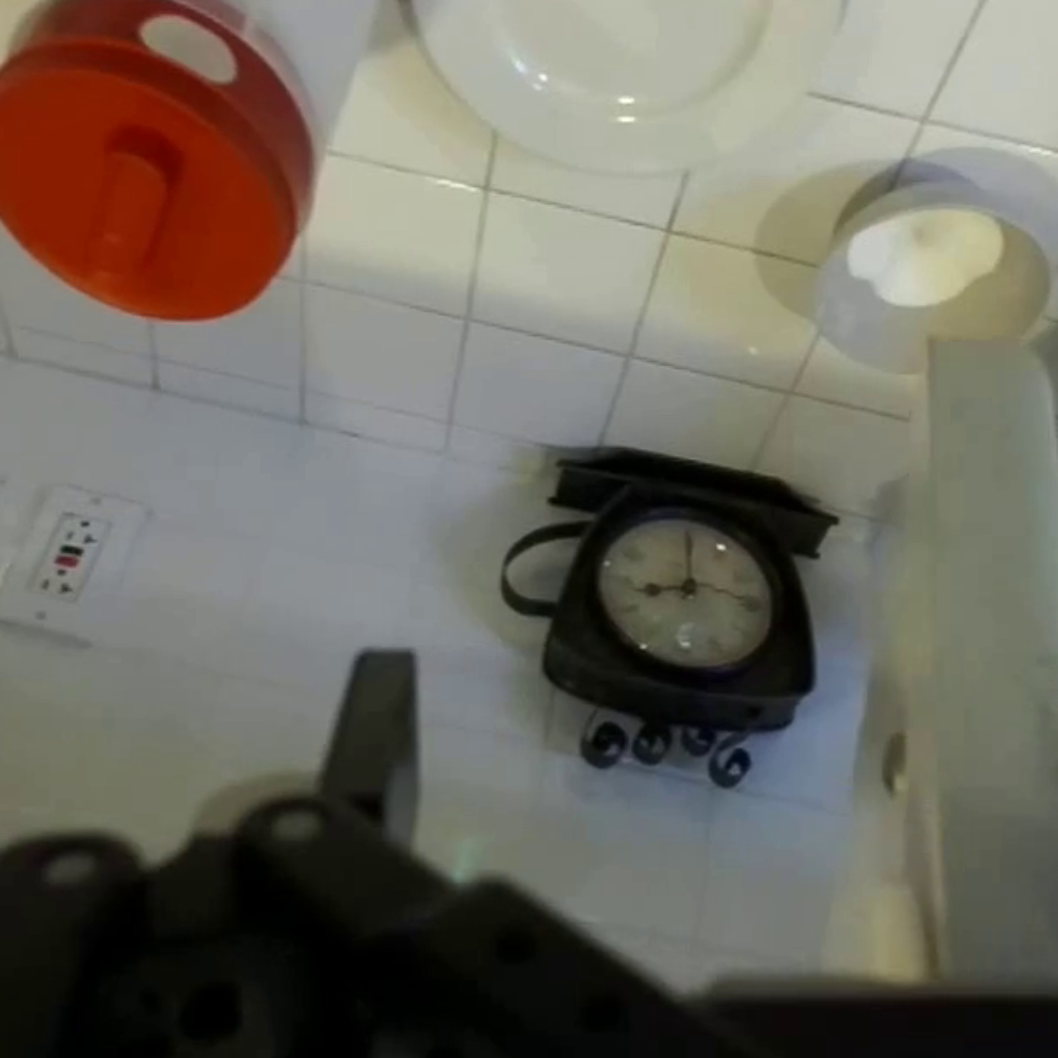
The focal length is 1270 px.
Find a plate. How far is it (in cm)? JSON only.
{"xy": [632, 40], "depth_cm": 65.4}
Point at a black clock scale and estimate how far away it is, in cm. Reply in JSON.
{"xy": [679, 642], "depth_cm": 87.2}
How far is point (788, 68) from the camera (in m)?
0.647
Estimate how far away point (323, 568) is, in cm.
92.0
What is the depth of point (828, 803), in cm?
86.3
